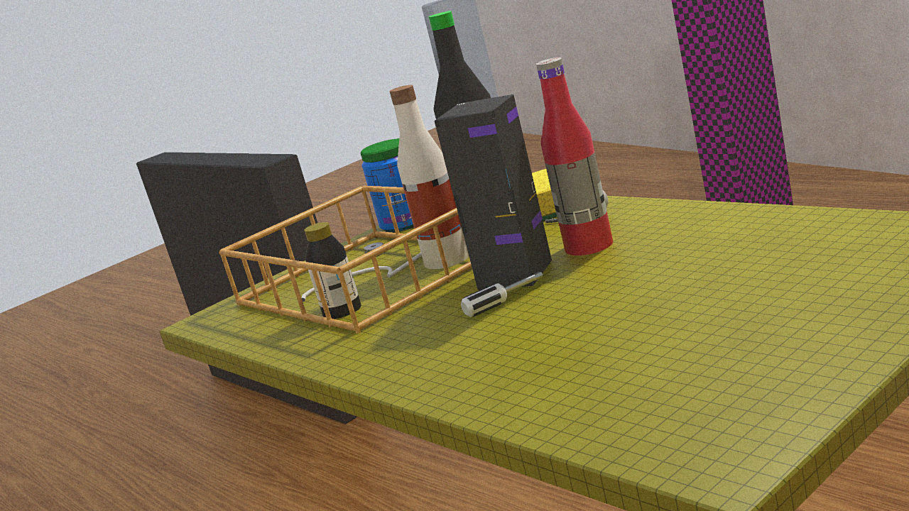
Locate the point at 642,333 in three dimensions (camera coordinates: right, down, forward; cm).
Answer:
(18.0, 7.5, 97.3)

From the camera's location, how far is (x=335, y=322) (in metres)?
1.18

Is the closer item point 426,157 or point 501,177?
point 501,177

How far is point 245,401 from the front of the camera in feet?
11.36

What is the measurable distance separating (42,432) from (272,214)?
55.77 inches

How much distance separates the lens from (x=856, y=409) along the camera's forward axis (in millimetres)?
762

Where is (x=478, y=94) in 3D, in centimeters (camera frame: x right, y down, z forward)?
(3.0, -20.4, 129.1)

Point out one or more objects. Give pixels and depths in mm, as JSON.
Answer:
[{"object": "bottle", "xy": [329, 282], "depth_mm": 1206}]

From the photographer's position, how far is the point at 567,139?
3.842 ft

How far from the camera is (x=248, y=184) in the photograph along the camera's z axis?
2951 millimetres

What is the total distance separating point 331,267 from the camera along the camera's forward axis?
3.752 feet

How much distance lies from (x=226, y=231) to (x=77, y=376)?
4.467 feet

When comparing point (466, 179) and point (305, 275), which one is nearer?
point (466, 179)

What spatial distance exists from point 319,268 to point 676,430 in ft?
1.66

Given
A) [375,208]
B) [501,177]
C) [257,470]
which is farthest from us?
[257,470]

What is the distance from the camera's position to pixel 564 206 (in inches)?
47.34

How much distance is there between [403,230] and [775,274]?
0.62 meters

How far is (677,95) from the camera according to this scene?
193.74 inches
